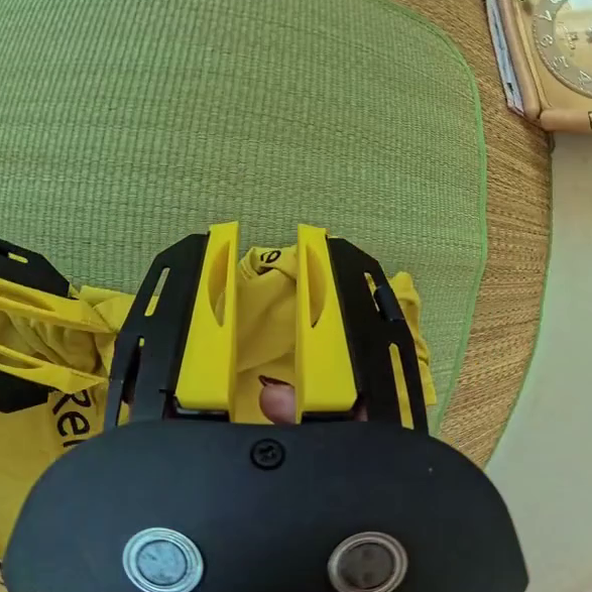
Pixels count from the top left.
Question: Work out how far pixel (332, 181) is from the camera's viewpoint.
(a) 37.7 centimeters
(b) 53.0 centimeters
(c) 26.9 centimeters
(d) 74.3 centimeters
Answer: c

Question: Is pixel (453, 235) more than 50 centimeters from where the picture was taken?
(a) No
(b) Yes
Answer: a

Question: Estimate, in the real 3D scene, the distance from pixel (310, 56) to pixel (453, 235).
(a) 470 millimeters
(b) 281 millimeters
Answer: b

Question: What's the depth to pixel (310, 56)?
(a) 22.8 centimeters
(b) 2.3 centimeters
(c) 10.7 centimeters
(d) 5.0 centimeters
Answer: a

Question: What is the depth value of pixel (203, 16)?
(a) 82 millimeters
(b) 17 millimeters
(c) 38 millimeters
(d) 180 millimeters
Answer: d

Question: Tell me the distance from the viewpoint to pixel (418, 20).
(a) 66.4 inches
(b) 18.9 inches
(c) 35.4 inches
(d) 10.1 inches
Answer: d

